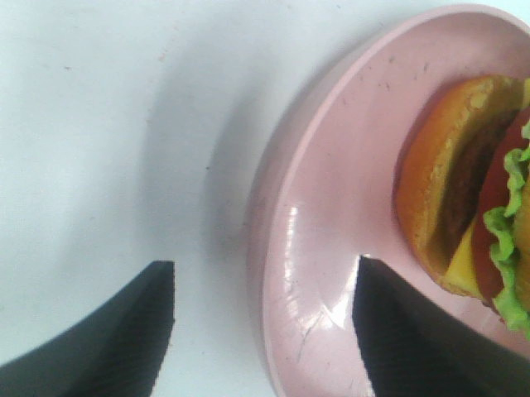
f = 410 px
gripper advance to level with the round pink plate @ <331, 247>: 6.3 cm
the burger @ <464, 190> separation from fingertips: 9.7 cm
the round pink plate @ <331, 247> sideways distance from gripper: right by 3.2 cm
